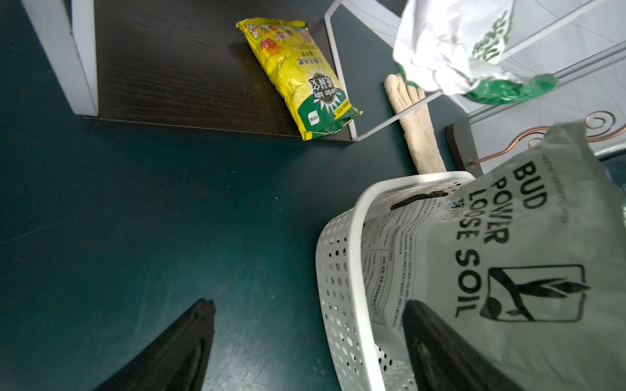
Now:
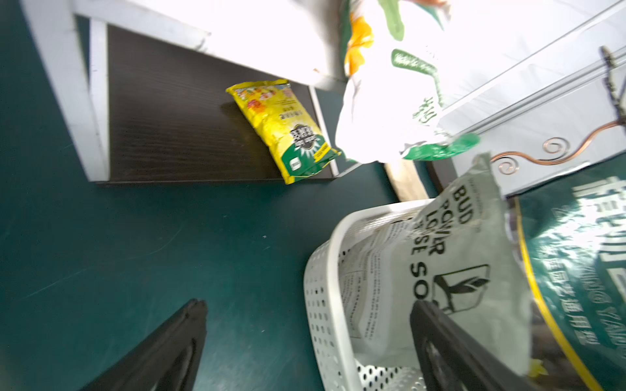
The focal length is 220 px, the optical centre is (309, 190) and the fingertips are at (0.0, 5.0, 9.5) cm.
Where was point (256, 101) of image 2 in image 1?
[271, 40]
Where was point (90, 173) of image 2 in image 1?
[74, 105]
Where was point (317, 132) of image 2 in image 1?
[337, 85]
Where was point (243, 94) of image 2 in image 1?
[256, 31]
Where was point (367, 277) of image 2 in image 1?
[394, 257]
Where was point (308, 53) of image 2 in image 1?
out of view
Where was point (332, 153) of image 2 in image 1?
[353, 112]
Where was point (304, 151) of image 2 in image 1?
[323, 104]
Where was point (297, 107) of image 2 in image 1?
[317, 54]
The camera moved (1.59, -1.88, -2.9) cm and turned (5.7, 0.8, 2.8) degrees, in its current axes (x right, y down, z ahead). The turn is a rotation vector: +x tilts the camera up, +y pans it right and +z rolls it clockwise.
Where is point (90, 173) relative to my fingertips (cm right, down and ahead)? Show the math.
In image 1: (74, 105)
Lens distortion: small
Without the rotation = (74, 105) rotated by (-5.7, -0.8, -2.8) degrees = (71, 140)
Parallax in y = 140 - 173 = -33 px
Pixels from centre = 140 - 190 = -50 px
Depth = (focal length * move down - pixels from centre * move ahead) / parallax = (220 * (-1.88) - (-50) * (-2.9)) / (-33) = (-413.6 - 145) / (-33) = -558.6 / (-33) = 16.9 cm
Right of the camera: about -17.0 cm
Down from the camera: about -1.2 cm
From the fingertips = (right, down, depth) - fingertips = (-17.0, -1.2, 16.9) - (0.0, 5.0, 9.5) = (-17.0, -6.2, 7.4) cm
Between the fingers? no
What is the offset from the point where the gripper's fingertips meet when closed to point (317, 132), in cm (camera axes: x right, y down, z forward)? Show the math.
In image 1: (337, 85)
Lens distortion: small, but non-square pixels can throw off triangulation
Depth: about 31.4 cm
Right of the camera: about 1.1 cm
Down from the camera: about -7.8 cm
From the fingertips = (right, down, depth) - fingertips = (1.1, -7.8, 31.4) - (0.0, 5.0, 9.5) = (1.1, -12.8, 21.9) cm
Between the fingers? no
